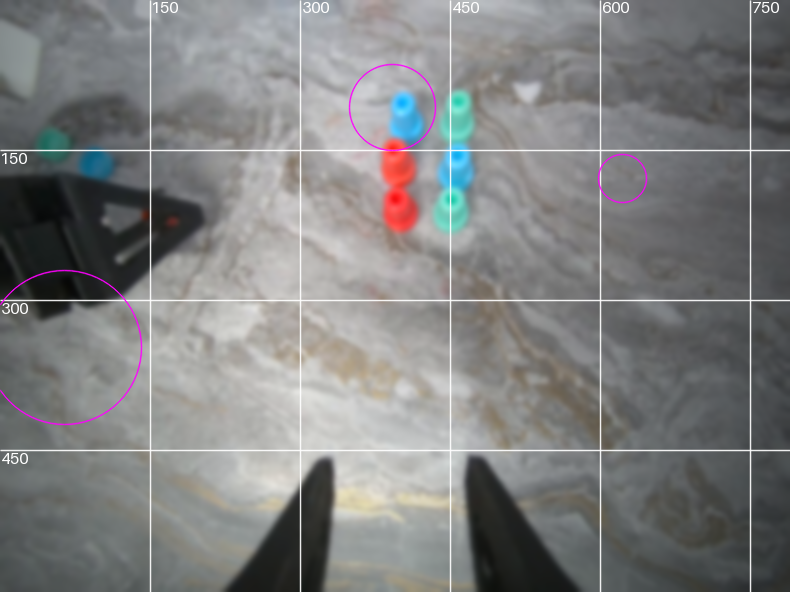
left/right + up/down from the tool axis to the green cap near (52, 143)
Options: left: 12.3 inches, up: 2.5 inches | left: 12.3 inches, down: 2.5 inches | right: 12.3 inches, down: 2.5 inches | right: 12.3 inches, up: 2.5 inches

left: 12.3 inches, up: 2.5 inches

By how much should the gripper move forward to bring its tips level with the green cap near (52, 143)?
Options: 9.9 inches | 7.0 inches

9.9 inches

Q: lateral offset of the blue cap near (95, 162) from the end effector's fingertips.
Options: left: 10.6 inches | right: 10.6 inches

left: 10.6 inches

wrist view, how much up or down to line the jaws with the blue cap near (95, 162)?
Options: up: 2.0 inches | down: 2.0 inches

up: 2.0 inches

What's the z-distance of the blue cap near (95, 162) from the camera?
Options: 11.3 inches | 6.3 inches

11.3 inches

